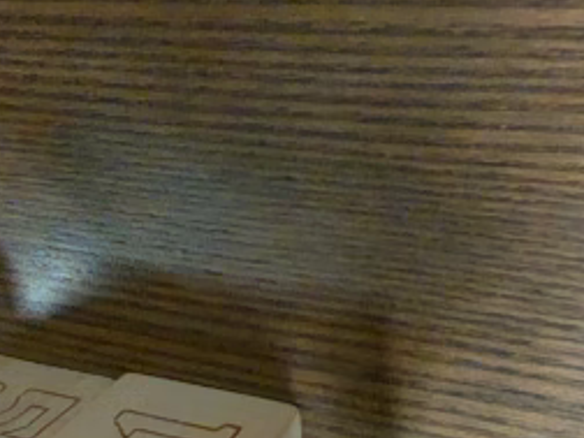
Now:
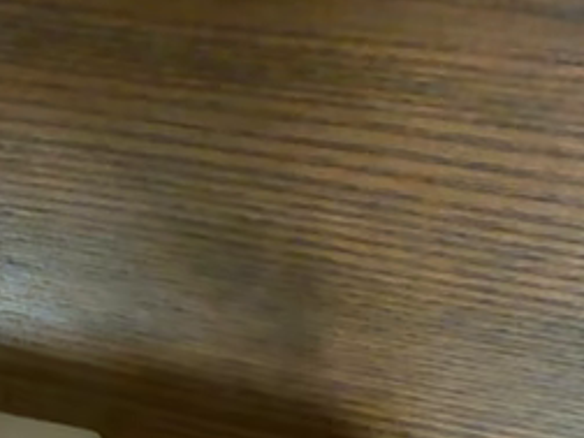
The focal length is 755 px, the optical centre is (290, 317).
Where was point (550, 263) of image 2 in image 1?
[321, 84]
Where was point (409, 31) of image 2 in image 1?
out of view
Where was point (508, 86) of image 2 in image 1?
out of view
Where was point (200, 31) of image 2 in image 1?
out of view
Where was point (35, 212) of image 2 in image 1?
out of view
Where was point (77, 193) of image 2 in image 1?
out of view
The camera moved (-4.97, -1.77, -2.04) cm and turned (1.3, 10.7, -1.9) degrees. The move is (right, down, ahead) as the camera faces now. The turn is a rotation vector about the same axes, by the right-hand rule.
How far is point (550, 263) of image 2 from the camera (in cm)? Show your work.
Same point in image 1: (321, 84)
Lens distortion: small
Corrected for the turn = (321, 84) rotated by (-1.3, -10.7, 1.9) degrees = (187, 100)
Parallax in x = 187 - 550 = -363 px
Pixels from centre = 187 - 290 = -103 px
Depth = (focal length * move right - pixels from centre * move ahead) / parallax = (755 * (-4.97) - (-103) * (-2.04)) / (-363) = (-3752.35 - 210.12) / (-363) = -3962.47 / (-363) = 10.9 cm
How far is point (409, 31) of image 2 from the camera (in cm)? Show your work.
Same point in image 1: out of view, so can't triangulate
Depth: about 10.2 cm
